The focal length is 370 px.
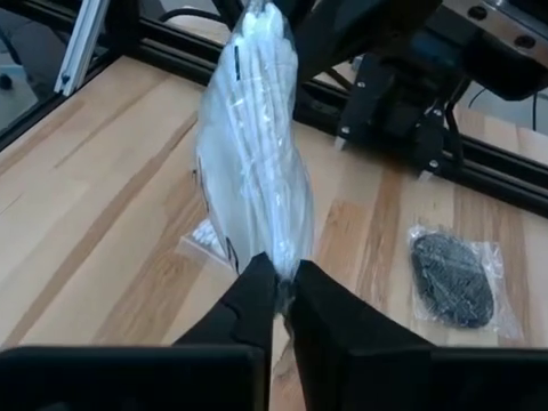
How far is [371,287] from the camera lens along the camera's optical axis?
1.124 ft

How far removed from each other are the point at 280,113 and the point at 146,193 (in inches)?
10.52

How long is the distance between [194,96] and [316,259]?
0.256 metres

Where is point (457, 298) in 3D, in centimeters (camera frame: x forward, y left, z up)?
(34.7, -16.5, -8.4)

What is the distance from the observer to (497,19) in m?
0.142

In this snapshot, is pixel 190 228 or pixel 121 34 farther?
pixel 121 34

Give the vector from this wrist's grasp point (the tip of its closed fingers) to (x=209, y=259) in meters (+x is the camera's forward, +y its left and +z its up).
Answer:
(0.212, 0.059, -0.029)

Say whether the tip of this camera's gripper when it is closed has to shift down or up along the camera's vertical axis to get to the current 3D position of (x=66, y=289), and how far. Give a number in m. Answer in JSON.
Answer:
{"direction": "down", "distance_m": 0.047}

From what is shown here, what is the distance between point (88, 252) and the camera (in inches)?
11.82

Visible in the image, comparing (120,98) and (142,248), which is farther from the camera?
(120,98)

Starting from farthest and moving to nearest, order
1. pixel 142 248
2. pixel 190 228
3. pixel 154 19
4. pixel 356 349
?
pixel 154 19 → pixel 190 228 → pixel 142 248 → pixel 356 349

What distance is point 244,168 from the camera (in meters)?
0.114

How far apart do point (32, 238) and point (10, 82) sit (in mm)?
1620

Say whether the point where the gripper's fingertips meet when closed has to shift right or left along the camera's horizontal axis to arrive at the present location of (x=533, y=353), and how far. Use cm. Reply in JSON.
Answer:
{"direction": "right", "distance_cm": 2.2}

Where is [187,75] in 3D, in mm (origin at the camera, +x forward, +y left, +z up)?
(471, 112, 167)

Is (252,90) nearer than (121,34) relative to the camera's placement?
Yes

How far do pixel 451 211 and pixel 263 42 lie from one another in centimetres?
37.1

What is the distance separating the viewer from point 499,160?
0.477 metres

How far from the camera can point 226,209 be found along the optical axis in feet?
0.401

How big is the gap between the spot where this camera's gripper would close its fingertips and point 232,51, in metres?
0.073

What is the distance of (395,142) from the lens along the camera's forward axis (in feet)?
1.445

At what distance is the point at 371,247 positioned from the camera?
1.215ft

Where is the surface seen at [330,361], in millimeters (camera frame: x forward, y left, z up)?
(67, -10, -28)

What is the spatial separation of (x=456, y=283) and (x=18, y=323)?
1.212 feet

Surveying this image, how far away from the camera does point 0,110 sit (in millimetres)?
1401

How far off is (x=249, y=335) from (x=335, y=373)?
0.66 inches

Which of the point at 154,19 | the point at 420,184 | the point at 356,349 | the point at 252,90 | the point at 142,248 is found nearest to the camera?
the point at 356,349
